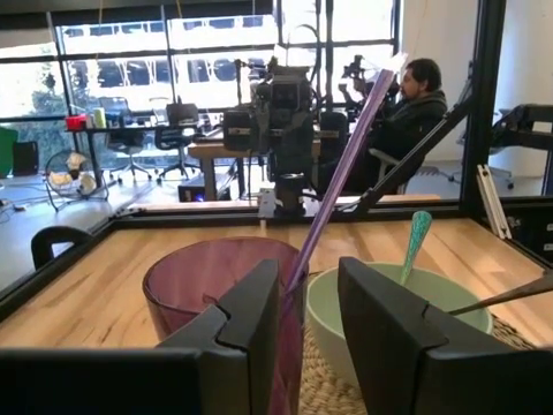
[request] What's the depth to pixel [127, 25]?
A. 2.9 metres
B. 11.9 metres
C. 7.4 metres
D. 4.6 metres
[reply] D.
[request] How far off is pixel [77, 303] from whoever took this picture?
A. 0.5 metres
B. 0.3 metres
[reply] A.
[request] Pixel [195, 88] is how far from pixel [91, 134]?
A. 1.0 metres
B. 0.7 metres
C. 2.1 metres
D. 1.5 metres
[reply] D.
